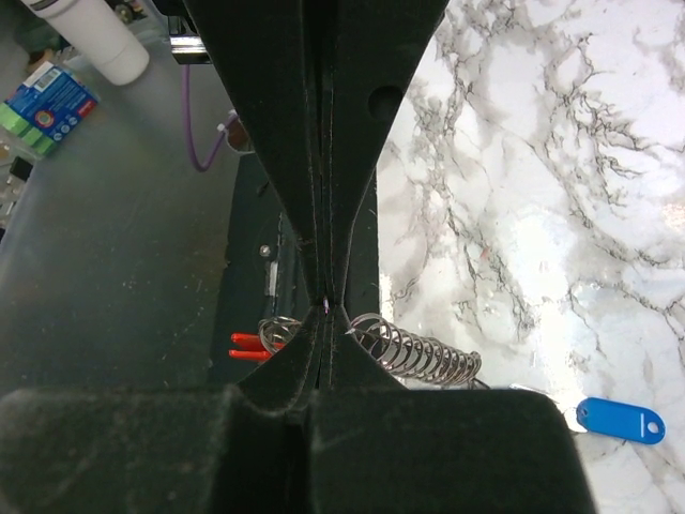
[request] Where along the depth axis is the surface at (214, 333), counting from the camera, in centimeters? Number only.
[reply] 39.9
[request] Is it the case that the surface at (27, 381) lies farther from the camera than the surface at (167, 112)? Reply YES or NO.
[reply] NO
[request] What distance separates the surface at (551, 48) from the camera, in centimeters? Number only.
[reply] 41.6
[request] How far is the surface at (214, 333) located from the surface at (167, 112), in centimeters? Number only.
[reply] 35.9
